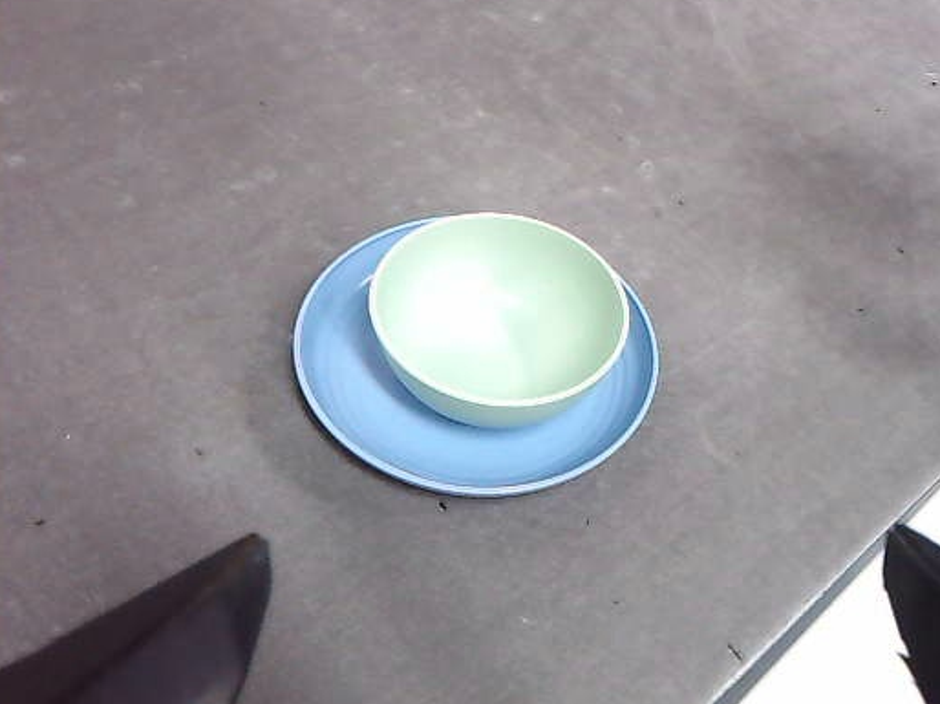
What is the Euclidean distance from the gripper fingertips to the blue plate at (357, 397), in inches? about 13.5 in
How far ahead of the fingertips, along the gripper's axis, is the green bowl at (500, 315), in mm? about 366 mm
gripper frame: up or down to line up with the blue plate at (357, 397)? down
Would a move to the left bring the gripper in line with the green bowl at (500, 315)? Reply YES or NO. YES
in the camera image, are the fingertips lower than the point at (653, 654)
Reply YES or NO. NO
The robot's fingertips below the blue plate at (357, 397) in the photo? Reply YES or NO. YES
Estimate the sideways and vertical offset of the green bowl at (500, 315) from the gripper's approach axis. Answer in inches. left 1.9 in, down 3.2 in
